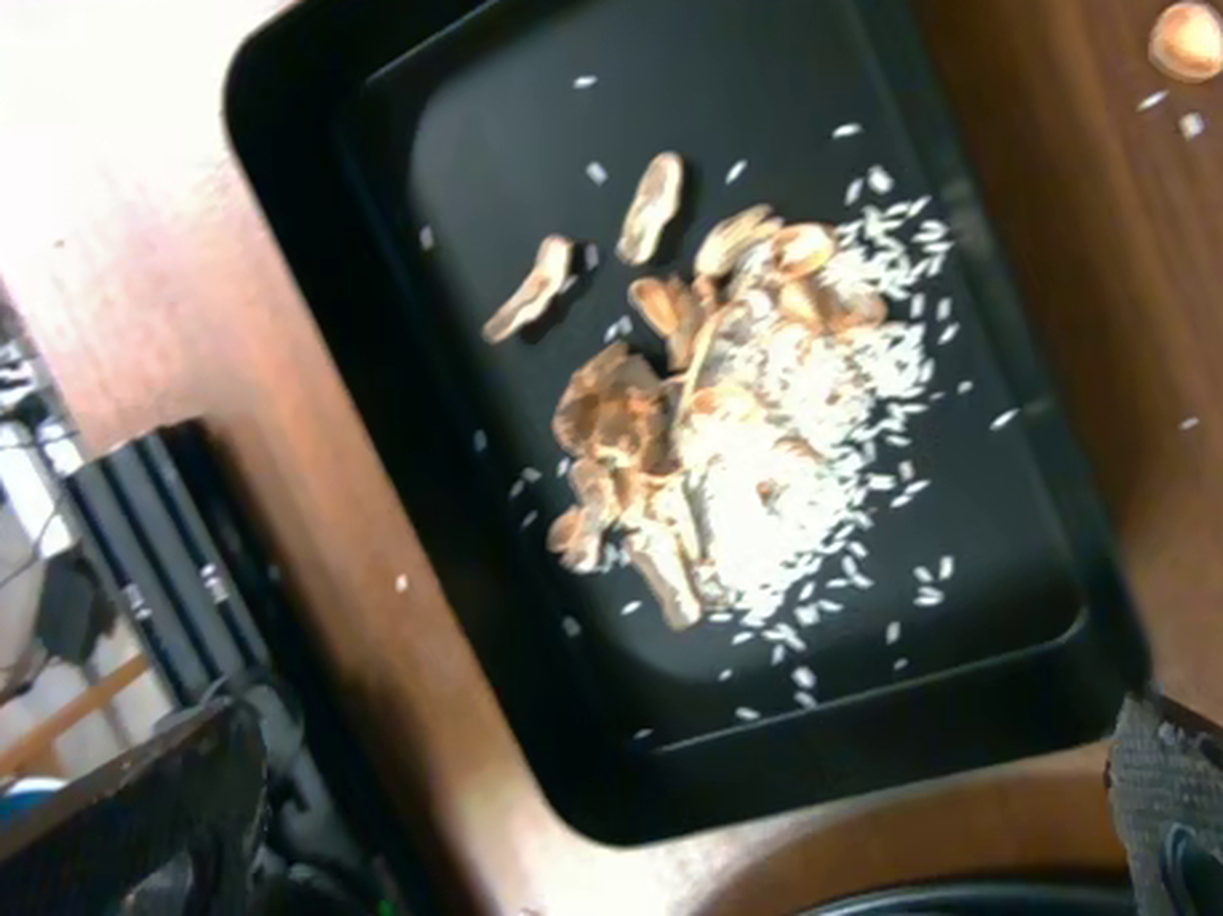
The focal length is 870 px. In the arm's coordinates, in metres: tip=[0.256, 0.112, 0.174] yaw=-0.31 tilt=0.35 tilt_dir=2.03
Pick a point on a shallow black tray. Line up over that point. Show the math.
Shallow black tray: at (412, 118)
Going straight down, the gripper lands at: (838, 433)
Gap right in the picture ≈ -0.139 m
Gap up in the picture ≈ 0.094 m
Picture right, in the arm's axes = (cos(yaw), sin(yaw)) = (cos(-0.31), sin(-0.31)) = (0.952, -0.305)
Picture up, in the arm's axes = (-sin(yaw), cos(yaw)) = (0.305, 0.952)
Move = gap right * picture right + gap up * picture up = -0.139 * (0.952, -0.305) + 0.094 * (0.305, 0.952) = (-0.104, 0.132) m
Target = tip + move = (0.256, 0.112) + (-0.104, 0.132) = (0.152, 0.244) m
Length of the move = sqrt((-0.104)^2 + 0.132^2) = 0.168 m
Already lined up (within 0.02 m)? 0.168 >= 0.02, so no
